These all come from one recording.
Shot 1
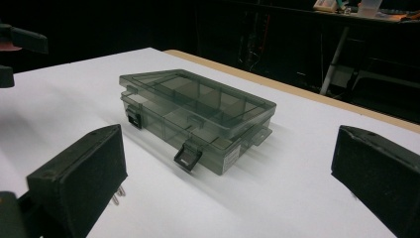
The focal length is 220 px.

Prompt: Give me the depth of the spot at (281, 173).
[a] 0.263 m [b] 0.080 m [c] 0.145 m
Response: [a]

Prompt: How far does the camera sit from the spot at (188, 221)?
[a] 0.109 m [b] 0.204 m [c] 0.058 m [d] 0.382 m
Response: [b]

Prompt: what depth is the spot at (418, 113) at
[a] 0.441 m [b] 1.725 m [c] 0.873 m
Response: [c]

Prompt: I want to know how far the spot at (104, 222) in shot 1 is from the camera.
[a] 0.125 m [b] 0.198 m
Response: [b]

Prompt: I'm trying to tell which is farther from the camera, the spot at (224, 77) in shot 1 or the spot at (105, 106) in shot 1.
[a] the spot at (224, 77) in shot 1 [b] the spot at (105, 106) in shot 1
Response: [a]

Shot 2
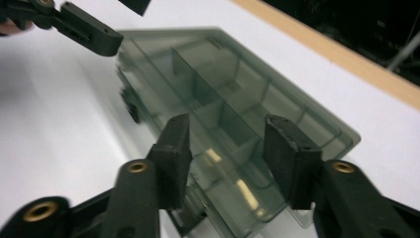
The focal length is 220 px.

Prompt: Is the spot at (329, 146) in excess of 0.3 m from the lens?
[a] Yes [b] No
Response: [b]

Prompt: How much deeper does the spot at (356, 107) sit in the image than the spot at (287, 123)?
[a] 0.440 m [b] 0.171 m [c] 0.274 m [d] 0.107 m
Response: [b]

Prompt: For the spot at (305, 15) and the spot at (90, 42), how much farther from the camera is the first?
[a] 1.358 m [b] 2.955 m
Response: [a]

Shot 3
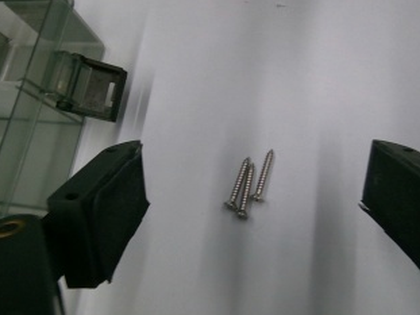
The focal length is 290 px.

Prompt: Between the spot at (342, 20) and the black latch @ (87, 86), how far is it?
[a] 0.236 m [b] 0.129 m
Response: [b]

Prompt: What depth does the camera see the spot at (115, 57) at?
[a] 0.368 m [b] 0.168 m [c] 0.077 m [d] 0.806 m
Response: [b]

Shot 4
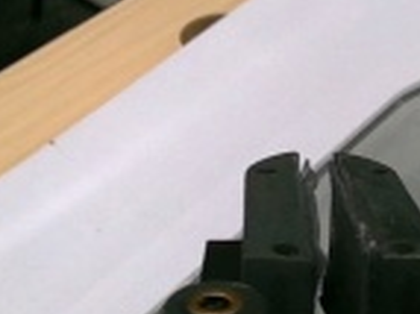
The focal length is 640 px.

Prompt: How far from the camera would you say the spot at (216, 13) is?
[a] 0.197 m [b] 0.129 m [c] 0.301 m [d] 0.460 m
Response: [d]

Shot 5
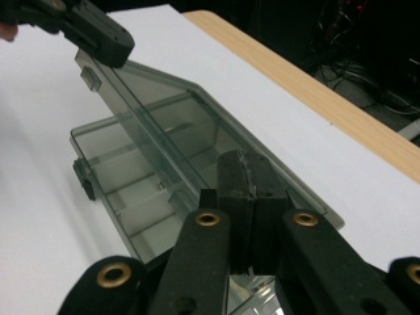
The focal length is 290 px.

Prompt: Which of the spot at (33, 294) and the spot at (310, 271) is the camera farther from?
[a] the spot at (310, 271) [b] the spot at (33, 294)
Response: [b]

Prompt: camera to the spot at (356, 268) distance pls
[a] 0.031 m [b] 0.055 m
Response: [b]

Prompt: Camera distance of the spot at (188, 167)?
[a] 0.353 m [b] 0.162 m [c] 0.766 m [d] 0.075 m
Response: [b]

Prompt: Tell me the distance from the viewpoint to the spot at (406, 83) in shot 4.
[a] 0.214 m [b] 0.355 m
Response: [b]

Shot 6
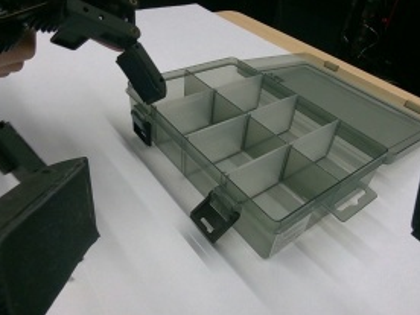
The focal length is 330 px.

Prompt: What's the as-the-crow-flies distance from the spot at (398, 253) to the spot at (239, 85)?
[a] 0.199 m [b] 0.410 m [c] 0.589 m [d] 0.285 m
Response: [a]

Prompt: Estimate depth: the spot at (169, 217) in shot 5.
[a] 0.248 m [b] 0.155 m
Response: [a]

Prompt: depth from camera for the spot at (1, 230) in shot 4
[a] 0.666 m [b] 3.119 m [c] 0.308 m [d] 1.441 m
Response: [c]

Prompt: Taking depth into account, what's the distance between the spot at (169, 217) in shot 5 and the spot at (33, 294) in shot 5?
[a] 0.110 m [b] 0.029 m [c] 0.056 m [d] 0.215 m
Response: [a]

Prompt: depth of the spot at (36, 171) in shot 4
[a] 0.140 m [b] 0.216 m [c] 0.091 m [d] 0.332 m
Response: [d]

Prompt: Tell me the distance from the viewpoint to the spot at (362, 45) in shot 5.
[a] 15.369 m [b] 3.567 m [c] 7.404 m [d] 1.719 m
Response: [d]

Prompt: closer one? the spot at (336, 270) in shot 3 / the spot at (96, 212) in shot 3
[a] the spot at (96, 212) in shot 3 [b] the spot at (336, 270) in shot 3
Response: [a]

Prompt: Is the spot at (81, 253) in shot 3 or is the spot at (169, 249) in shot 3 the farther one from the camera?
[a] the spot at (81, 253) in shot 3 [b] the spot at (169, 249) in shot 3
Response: [b]

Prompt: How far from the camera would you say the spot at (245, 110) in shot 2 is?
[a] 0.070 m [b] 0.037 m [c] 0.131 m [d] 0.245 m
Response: [d]

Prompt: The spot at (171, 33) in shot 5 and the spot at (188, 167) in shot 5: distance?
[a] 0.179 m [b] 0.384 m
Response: [b]

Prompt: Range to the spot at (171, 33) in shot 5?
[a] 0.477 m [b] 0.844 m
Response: [a]

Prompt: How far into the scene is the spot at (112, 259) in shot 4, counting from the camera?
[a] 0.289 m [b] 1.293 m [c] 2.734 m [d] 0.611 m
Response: [a]

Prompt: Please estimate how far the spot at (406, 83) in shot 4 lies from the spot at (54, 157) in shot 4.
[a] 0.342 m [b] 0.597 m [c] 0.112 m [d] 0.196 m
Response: [d]

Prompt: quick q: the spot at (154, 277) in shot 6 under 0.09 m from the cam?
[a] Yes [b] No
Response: [b]

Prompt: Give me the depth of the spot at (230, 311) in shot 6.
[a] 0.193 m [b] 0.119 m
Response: [a]

